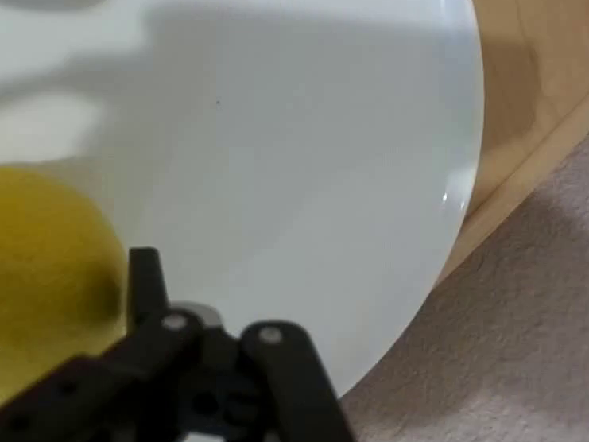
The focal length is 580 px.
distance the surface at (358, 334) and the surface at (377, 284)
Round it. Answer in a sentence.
The actual distance between the surface at (358, 334) and the surface at (377, 284) is close to 2cm.
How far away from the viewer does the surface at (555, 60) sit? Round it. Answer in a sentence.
Looking through the camera, the surface at (555, 60) is about 22cm away.
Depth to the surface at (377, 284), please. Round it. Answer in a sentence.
The surface at (377, 284) lies at roughly 22cm from the camera.
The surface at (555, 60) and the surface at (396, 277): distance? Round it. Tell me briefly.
Straight-line distance, the surface at (555, 60) to the surface at (396, 277): 10cm.
